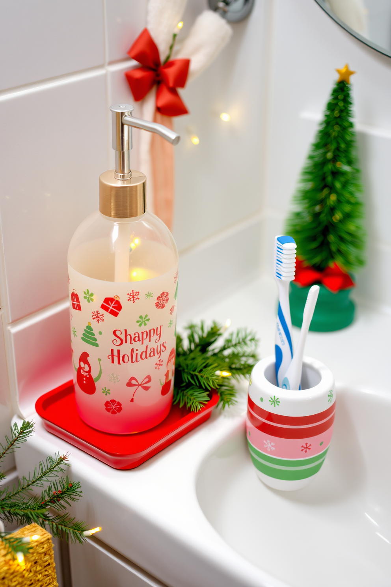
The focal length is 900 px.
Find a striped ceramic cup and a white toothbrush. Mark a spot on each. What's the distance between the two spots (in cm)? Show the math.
Striped ceramic cup: at (289, 424), depth ≈ 55.8 cm
White toothbrush: at (283, 308), depth ≈ 57.7 cm
Gap in the image plane ≈ 7.2 cm
Depth gap = 57.7 − 55.8 = 1.9 cm
Total distance = √(gap in the image plane² + depth gap²) = √(7.2² + 1.9²) = 7.4 cm
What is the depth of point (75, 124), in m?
0.58
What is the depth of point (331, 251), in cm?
69.8
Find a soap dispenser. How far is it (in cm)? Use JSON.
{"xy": [124, 296], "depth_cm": 52.9}
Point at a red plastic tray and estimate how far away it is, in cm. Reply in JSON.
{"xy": [114, 444], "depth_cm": 56.5}
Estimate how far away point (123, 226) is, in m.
0.53
